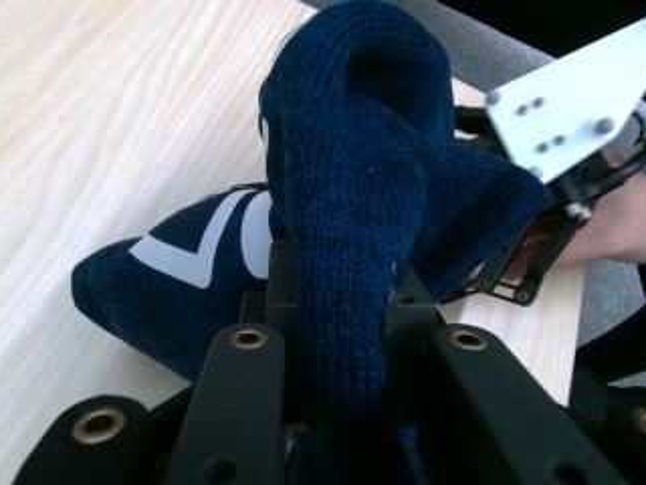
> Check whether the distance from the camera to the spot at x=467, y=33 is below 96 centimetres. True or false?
False
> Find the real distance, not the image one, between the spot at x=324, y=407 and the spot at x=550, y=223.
Approximately 21.9 centimetres
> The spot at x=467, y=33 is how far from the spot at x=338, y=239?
Approximately 146.4 centimetres
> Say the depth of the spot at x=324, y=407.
Approximately 7.7 centimetres
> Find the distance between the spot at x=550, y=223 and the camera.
Approximately 25.2 centimetres
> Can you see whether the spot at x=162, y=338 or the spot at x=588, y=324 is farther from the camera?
The spot at x=588, y=324
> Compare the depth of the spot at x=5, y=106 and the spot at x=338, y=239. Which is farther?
The spot at x=5, y=106
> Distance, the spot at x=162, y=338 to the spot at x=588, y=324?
Approximately 118.5 centimetres
